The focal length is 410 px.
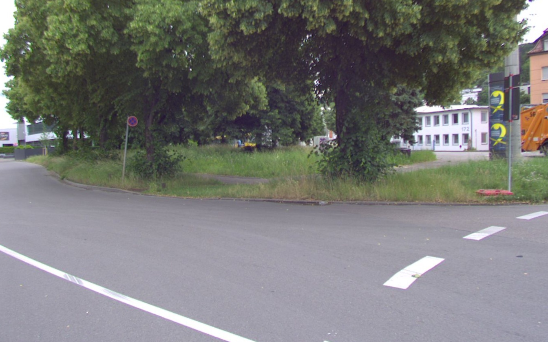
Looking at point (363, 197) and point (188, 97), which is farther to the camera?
point (188, 97)

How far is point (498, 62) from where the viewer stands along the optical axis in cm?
1205

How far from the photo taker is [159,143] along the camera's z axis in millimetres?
18274

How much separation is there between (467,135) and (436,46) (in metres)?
67.1

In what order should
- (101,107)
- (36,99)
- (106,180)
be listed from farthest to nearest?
(36,99) > (101,107) > (106,180)

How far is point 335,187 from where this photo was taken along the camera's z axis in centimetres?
1217

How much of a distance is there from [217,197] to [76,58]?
23.2ft

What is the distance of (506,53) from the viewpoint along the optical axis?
39.8ft

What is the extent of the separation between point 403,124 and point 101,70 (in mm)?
18761

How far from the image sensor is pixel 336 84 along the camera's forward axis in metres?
14.9

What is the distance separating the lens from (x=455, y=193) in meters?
11.6

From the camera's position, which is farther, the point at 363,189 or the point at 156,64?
the point at 156,64

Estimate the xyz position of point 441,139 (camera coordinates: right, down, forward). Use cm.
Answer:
(2872, -546, 7237)

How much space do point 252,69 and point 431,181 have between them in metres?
6.33

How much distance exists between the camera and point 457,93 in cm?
1340

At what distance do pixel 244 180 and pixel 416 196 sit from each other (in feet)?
32.8

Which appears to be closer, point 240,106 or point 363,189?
point 363,189

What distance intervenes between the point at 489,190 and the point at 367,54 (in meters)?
5.37

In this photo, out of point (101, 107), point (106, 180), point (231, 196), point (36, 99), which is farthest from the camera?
point (36, 99)

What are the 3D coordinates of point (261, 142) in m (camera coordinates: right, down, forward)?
(-1.00, -2.12, 30.85)

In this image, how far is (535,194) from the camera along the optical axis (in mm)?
11600

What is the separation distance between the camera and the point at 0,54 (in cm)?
2048

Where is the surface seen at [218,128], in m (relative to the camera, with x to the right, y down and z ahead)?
(-4.77, -3.55, 34.16)
